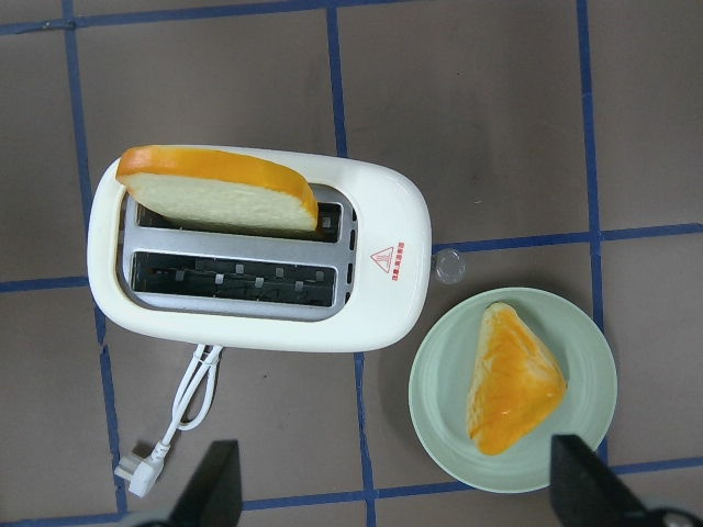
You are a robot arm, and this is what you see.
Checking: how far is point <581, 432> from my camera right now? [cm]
49.6 cm

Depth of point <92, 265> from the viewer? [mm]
321 mm

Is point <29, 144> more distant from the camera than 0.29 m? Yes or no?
yes

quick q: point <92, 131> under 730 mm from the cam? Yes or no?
yes

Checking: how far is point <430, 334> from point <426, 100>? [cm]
22.1 cm

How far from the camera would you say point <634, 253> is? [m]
0.500 m

